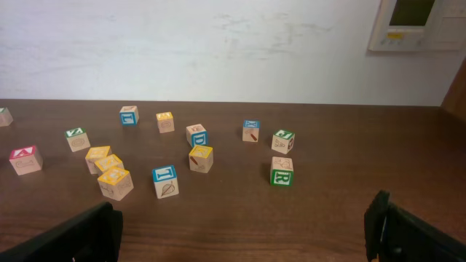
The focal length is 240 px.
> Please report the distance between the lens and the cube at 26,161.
14.2 in.
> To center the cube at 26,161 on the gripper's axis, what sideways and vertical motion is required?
Left by 12.5 in, down by 4.8 in.
